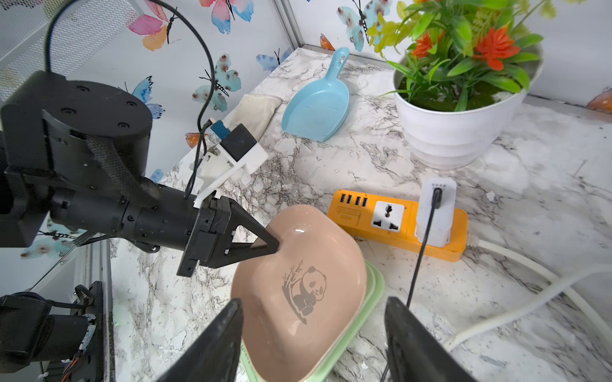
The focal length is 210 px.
1. Given the gripper's current pointing direction, how far ahead of the fingertips is the blue scoop?
That'd be 414 mm.
2. Looking at this frame, how far are the fingertips from the orange power strip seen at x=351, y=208?
approx 200 mm
3. gripper to the blue scoop: go left or go right?
It's right for the blue scoop.
4. what's the forward distance to the plug seen at x=438, y=239 from the fingertips along the gripper's pointing direction
About 110 mm along the axis.
5. If the gripper were to line up with the plug seen at x=438, y=239, would it shift left or right?
Right!
